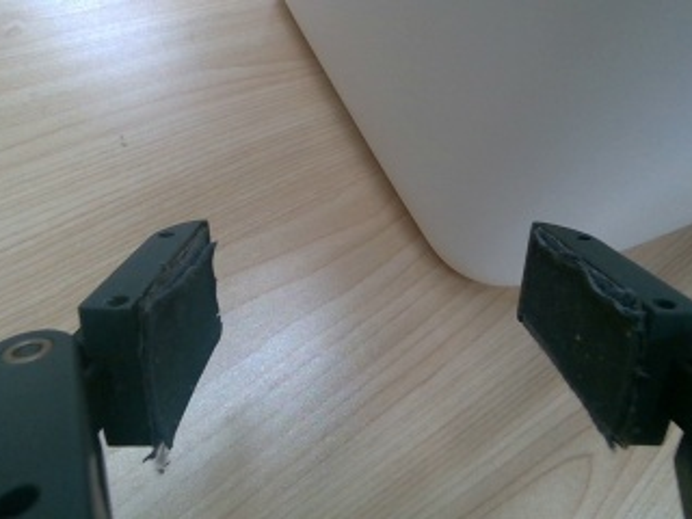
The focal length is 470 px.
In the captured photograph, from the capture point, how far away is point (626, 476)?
0.167 metres

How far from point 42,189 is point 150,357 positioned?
5.68 inches

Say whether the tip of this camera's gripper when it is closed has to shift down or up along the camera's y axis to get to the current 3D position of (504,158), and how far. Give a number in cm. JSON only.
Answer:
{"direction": "up", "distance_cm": 2.5}

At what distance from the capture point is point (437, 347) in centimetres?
17.9

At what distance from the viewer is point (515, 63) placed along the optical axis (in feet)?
0.398

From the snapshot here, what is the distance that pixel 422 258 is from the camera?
0.197m

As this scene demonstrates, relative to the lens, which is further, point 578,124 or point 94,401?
point 578,124

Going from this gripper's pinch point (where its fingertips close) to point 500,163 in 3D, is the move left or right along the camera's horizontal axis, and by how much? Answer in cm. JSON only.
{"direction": "right", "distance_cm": 4.3}

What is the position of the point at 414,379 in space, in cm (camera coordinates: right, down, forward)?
(2.5, 4.4, 17.1)

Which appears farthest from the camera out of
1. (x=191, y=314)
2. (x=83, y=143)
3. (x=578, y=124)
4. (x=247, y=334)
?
(x=83, y=143)

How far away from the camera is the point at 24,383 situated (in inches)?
2.56

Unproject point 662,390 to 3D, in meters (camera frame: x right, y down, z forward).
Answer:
(0.051, 0.021, 0.075)

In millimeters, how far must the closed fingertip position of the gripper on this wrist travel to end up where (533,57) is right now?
63

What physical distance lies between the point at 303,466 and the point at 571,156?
0.401ft

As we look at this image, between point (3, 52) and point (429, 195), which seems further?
point (3, 52)

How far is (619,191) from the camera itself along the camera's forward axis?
0.138 metres

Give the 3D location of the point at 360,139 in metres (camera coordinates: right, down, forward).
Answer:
(0.007, -0.058, 0.226)

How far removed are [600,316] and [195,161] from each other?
171 mm

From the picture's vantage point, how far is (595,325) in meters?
0.083

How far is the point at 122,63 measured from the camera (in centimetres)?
22.3

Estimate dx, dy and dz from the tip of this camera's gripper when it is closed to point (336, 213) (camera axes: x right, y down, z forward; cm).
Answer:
(-0.7, -1.5, 9.4)

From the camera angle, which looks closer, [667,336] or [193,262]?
[667,336]

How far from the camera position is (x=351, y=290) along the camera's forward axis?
0.604ft

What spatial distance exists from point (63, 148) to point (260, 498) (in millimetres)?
159

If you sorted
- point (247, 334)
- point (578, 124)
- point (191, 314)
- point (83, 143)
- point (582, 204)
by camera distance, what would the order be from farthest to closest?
point (83, 143) > point (247, 334) > point (582, 204) > point (578, 124) > point (191, 314)

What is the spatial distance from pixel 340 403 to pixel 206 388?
46 millimetres
